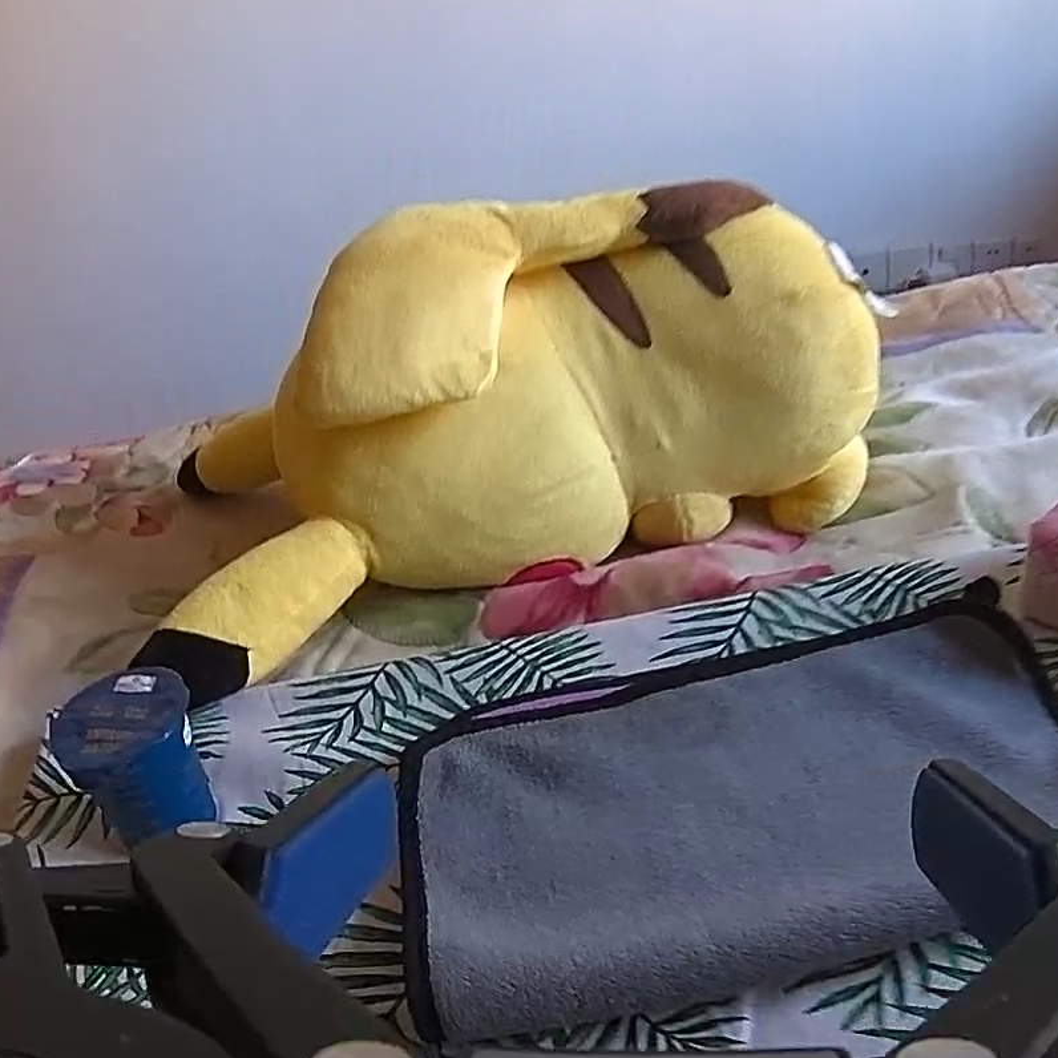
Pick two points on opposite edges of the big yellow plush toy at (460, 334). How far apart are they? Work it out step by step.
Physical size ≈ 23.0 cm
Opposite edges: (424, 204), (527, 569)
Apparent size = √((527 − 424)² + (569 − 204)²) = 379 px
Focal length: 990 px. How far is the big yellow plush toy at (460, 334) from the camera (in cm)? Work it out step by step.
Depth = focal length × physical size / apparent size = 990 × 23.0 / 379 = 60.1 cm
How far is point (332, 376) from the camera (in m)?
0.510
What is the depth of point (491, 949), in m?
0.325
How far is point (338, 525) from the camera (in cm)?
55.2
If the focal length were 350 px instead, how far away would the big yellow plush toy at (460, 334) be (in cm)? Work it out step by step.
Depth = focal length × physical size / apparent size = 350 × 23.0 / 379 = 21.2 cm
